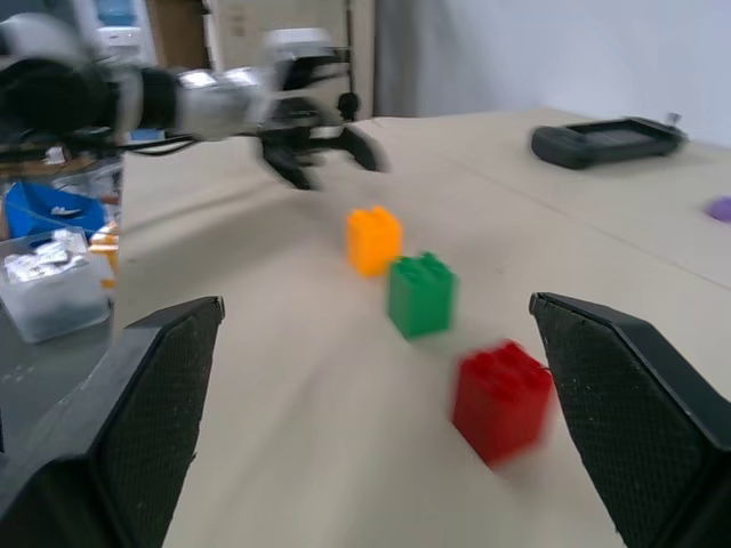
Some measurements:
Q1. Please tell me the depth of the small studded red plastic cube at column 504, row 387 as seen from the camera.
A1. I'd say 6.9 inches.

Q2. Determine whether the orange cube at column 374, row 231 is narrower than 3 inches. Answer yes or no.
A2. Yes.

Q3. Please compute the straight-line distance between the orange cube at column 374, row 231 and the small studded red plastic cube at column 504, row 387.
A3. They're about 6.3 inches apart.

